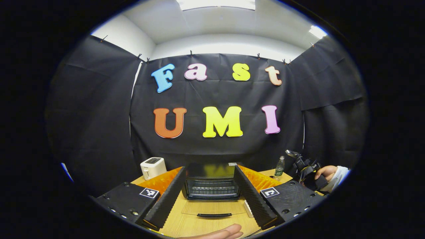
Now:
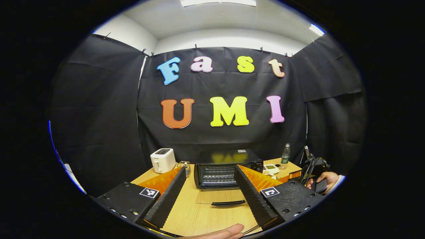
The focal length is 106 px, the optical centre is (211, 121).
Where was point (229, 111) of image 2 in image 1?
[222, 122]
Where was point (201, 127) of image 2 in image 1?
[193, 137]
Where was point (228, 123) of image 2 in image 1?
[221, 134]
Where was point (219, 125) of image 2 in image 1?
[212, 136]
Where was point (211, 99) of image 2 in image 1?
[204, 109]
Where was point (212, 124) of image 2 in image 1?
[204, 135]
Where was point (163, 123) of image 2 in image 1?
[155, 132]
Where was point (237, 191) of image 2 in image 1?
[225, 203]
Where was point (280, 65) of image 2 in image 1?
[277, 72]
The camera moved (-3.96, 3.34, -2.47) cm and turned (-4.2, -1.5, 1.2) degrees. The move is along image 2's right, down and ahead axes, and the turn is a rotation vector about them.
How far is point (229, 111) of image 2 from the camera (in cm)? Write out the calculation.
In image 1: (222, 122)
Lens distortion: small
Corrected for the turn = (222, 122) rotated by (4.2, 1.5, -1.2) degrees = (225, 114)
Shift in x = 225 − 229 = -4 px, too small to triangulate
Depth by eye ≈ 87.3 cm
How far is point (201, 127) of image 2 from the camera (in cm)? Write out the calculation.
In image 1: (193, 137)
Lens distortion: small
Corrected for the turn = (193, 137) rotated by (4.2, 1.5, -1.2) degrees = (196, 129)
Shift in x = 196 − 201 = -5 px, too small to triangulate
Depth by eye ≈ 86.1 cm
